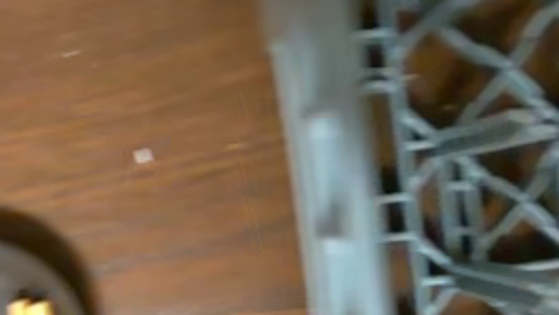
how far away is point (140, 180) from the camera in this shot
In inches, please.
Approximately 11.4in

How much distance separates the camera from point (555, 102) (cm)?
Approximately 30.0cm

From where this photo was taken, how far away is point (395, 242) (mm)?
Approximately 281mm

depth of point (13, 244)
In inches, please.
Approximately 11.2in

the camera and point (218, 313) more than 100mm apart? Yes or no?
Yes

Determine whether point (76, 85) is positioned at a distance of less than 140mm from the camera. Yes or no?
No

